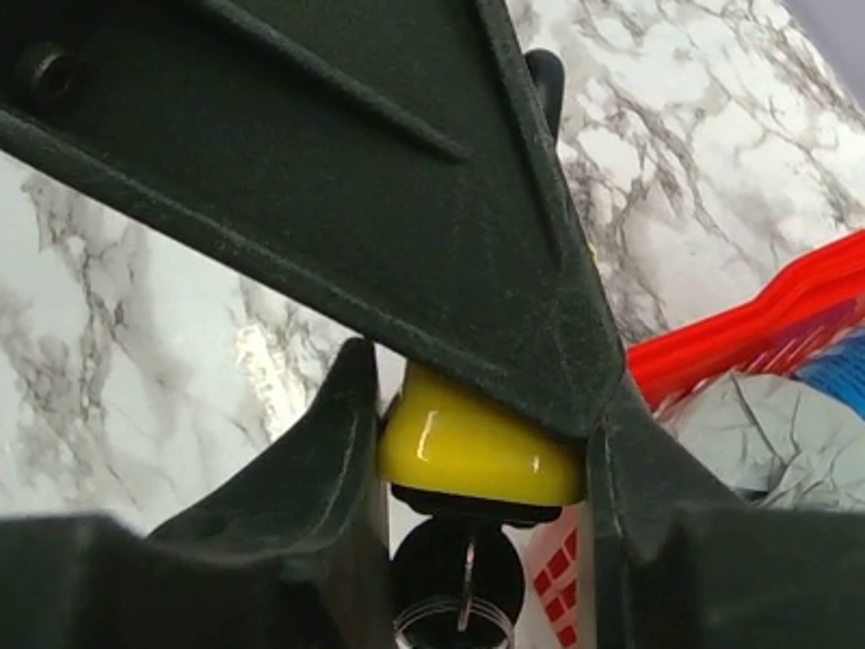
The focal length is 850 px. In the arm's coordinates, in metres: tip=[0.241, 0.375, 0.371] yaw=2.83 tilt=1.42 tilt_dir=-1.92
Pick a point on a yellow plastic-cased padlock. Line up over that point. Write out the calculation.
Yellow plastic-cased padlock: at (448, 442)
Going straight down, the gripper lands at: (341, 633)
Offset right in the picture ~ -0.013 m (measured in the arm's xy plane; from this camera angle, the point appears right of the landing spot)
Offset up in the picture ~ -0.024 m (measured in the arm's xy plane; from this camera angle, the point appears above the landing spot)
Picture right, in the arm's axes = (cos(yaw), sin(yaw)) = (cos(2.83), sin(2.83)) = (-0.952, 0.307)
Picture up, in the arm's axes = (-sin(yaw), cos(yaw)) = (-0.307, -0.952)
Move = offset right * picture right + offset up * picture up = -0.013 * (-0.952, 0.307) + (-0.024) * (-0.307, -0.952) = (0.020, 0.019) m
New position = tip + move = (0.241, 0.375) + (0.020, 0.019) = (0.261, 0.394) m
Length of the move = sqrt(0.020**2 + 0.019**2) = 0.028 m
Lined up before the move (within 0.02 m)? 0.028 >= 0.02, so no
